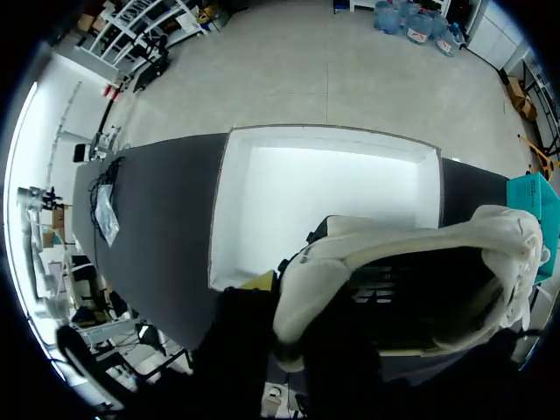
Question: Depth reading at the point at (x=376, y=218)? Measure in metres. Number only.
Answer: 0.330

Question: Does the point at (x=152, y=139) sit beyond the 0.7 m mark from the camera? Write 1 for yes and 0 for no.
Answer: 1

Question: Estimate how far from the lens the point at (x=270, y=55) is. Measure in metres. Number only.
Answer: 1.319

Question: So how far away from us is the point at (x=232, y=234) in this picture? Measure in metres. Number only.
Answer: 0.373

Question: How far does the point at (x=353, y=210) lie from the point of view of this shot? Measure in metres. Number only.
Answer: 0.341

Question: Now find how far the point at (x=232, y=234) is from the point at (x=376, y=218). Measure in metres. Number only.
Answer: 0.295

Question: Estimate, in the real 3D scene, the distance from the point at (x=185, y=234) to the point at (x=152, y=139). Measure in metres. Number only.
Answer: 1.945

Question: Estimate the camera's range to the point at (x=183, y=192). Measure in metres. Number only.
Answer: 0.446

